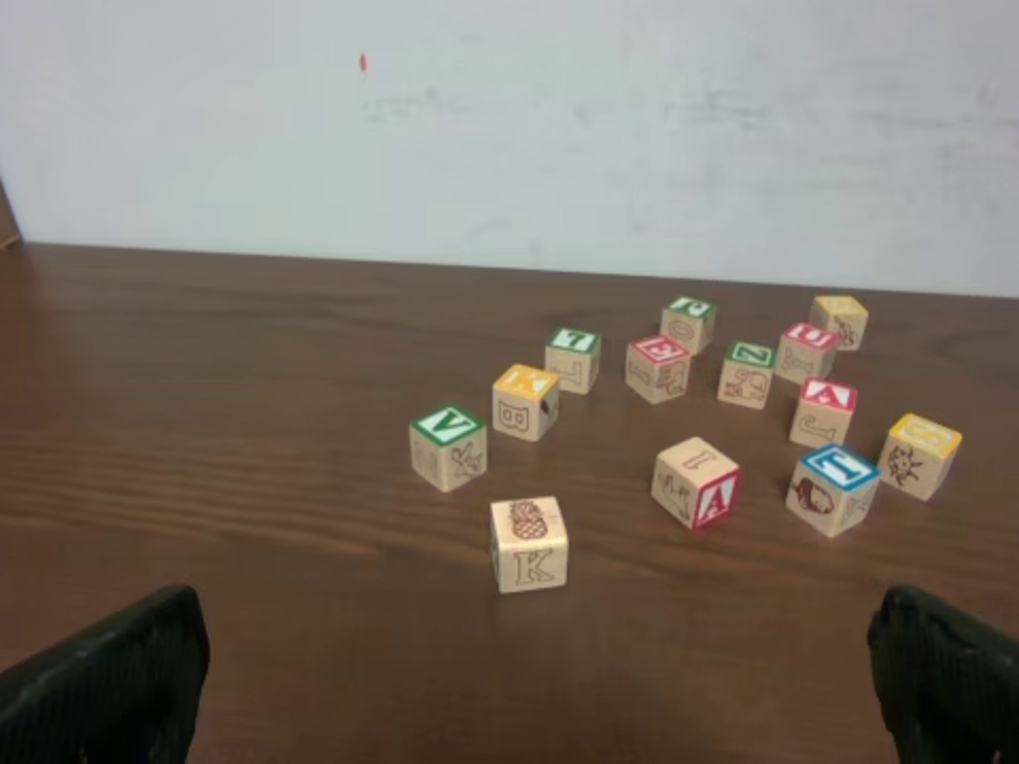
Input: Working right-to-left across the frame, which of the pineapple-faced cube seen at [531, 548] and the blue-lettered cube seen at [833, 489] gets handled last, the blue-lettered cube seen at [833, 489] or the pineapple-faced cube seen at [531, 548]?
A) the pineapple-faced cube B) the blue-lettered cube
Output: A
Input: Panning which way, left or right, would carry the blue-lettered cube seen at [833, 489] out of view before it ever reaches the centre?
A) right B) left
Output: B
